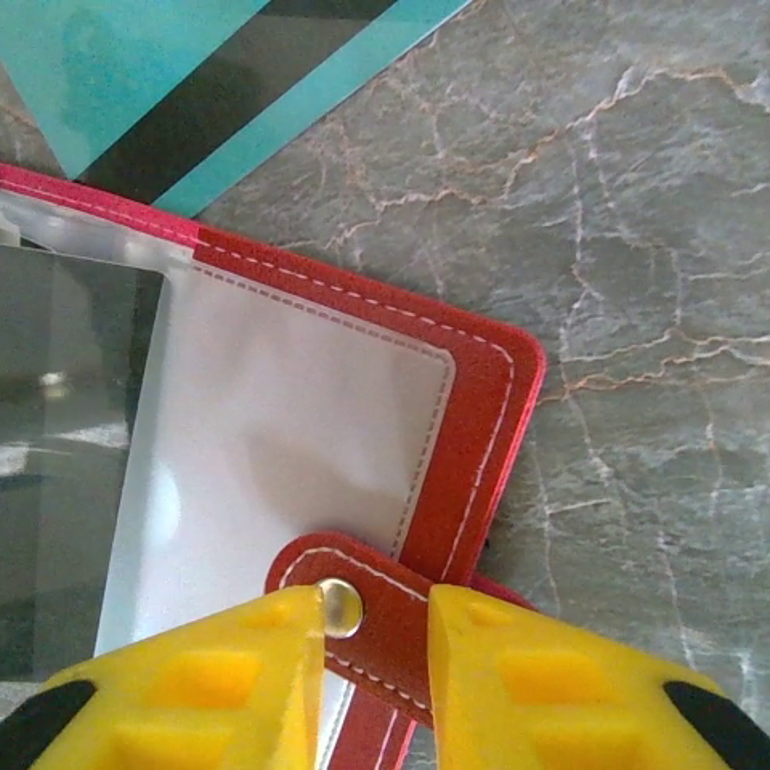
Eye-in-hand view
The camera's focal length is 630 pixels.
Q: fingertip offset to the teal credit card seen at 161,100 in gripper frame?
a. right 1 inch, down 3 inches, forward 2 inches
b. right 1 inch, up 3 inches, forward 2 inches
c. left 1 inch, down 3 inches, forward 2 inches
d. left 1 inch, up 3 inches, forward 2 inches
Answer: d
